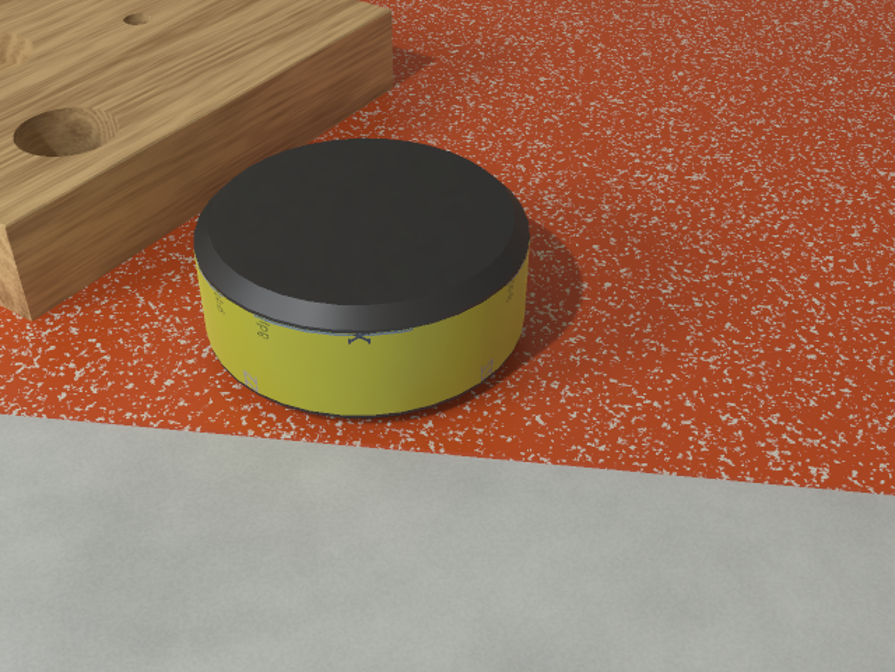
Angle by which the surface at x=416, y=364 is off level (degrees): 90
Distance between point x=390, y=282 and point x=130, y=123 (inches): 5
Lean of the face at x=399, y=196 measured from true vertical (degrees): 90
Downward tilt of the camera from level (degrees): 39
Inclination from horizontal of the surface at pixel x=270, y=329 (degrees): 90
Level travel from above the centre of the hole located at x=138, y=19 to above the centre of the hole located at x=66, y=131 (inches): 3
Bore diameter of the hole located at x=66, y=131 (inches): 1
